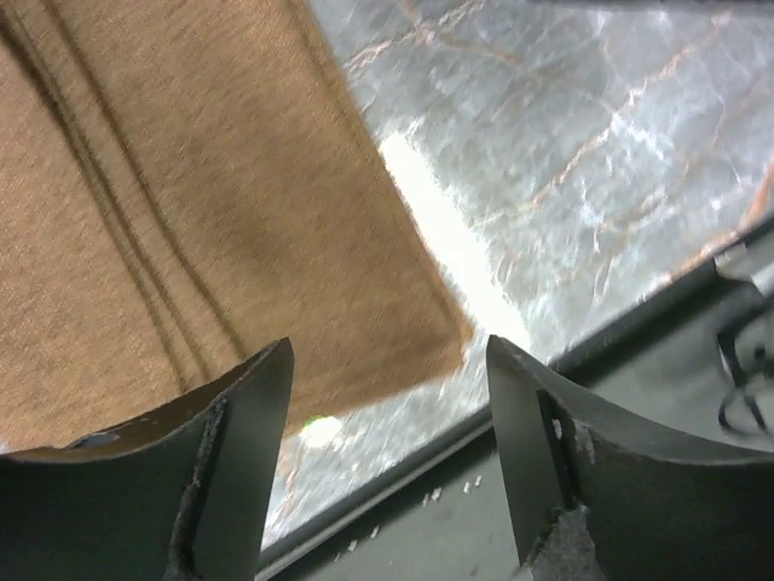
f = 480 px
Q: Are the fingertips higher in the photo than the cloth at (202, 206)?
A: No.
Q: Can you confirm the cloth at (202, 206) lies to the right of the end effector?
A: No.
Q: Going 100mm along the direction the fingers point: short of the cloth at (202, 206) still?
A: No.
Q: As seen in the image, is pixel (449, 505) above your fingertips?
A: No.
